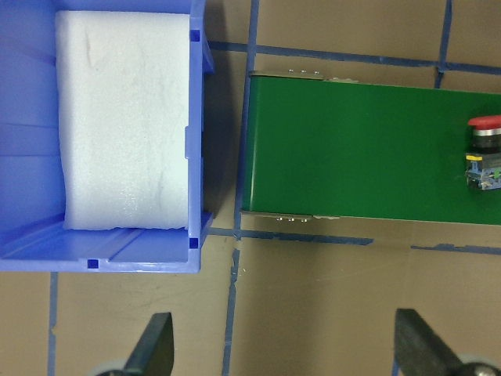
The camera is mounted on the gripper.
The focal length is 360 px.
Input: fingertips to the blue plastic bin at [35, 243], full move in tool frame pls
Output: left 250 mm / down 27 mm / forward 229 mm
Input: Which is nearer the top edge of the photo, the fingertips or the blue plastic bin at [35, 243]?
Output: the blue plastic bin at [35, 243]
